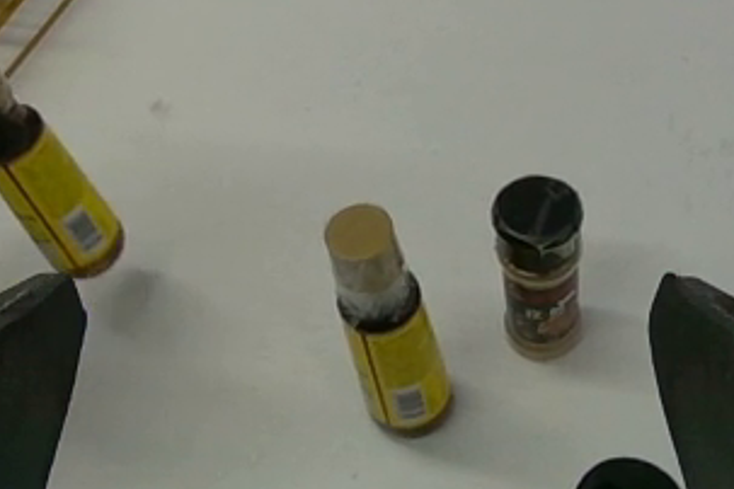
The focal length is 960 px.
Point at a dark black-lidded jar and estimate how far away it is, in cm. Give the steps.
Location: (536, 267)
Edge pixels: (500, 266), (577, 266)
Apparent span = 577 - 500 = 77 px
Actual span ≈ 3.5 cm
Distance = focal length · actual span / apparent span = 960 · 3.5 / 77 = 43.6 cm
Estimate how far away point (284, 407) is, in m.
0.50
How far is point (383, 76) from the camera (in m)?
0.64
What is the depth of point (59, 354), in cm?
13.9
